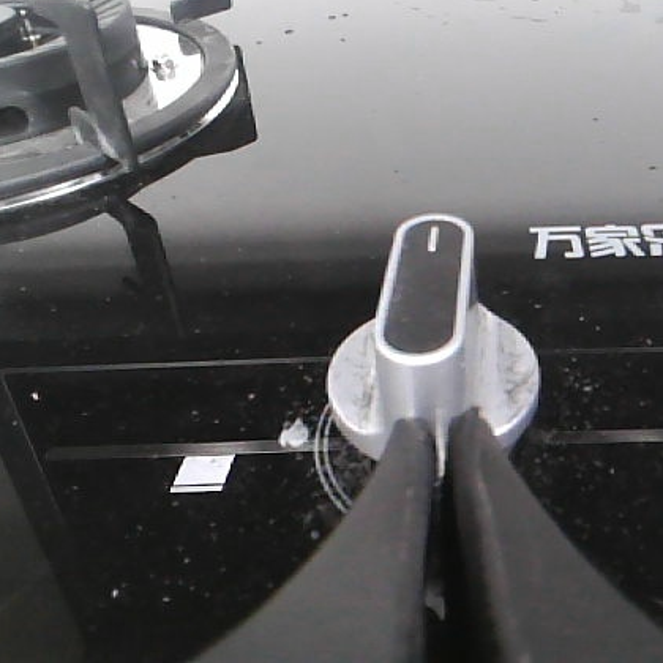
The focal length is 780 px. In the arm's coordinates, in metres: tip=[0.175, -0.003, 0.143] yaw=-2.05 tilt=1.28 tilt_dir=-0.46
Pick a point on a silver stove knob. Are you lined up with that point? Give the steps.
Silver stove knob: at (428, 322)
Going straight down, the gripper lands at: (447, 602)
Offset right in the image ≈ -0.001 m
Offset up in the image ≈ 0.030 m
Image right, in the arm's axes = (cos(yaw), sin(yaw)) = (cos(-2.05), sin(-2.05)) = (-0.461, -0.887)
Image up, in the arm's axes = (-sin(yaw), cos(yaw)) = (0.887, -0.461)
Move = offset right * image right + offset up * image up = -0.001 * (-0.461, -0.887) + 0.030 * (0.887, -0.461) = (0.027, -0.013) m
New position = tip + move = (0.175, -0.003) + (0.027, -0.013) = (0.202, -0.016) m
Length of the move = sqrt(0.027^2 + (-0.013)^2) = 0.030 m
Lined up (within 0.02 m)? 0.030 >= 0.02, so no
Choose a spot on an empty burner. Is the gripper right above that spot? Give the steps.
Empty burner: at (46, 81)
Going straight down, the gripper lands at: (447, 602)
Offset right in the image ≈ -0.140 m
Offset up in the image ≈ 0.190 m
Image right, in the arm's axes = (cos(yaw), sin(yaw)) = (cos(-2.05), sin(-2.05)) = (-0.461, -0.887)
Image up, in the arm's axes = (-sin(yaw), cos(yaw)) = (0.887, -0.461)
Move = offset right * image right + offset up * image up = -0.140 * (-0.461, -0.887) + 0.190 * (0.887, -0.461) = (0.233, 0.037) m
New position = tip + move = (0.175, -0.003) + (0.233, 0.037) = (0.408, 0.034) m
Length of the move = sqrt(0.233^2 + 0.037^2) = 0.236 m
Lined up (within 0.02 m)? 0.236 >= 0.02, so no
